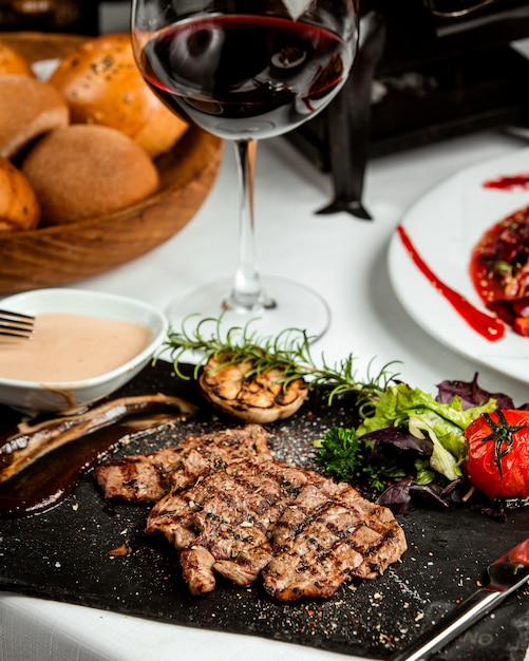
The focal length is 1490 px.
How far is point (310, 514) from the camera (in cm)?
60.3
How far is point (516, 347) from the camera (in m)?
0.722
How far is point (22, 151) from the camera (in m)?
0.808
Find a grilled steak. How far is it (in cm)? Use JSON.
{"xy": [256, 515], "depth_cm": 60.4}
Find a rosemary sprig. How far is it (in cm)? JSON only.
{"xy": [272, 358], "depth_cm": 69.7}
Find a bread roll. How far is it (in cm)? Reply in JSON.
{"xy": [115, 93], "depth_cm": 83.7}
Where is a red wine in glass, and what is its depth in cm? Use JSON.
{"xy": [244, 72], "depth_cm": 68.0}
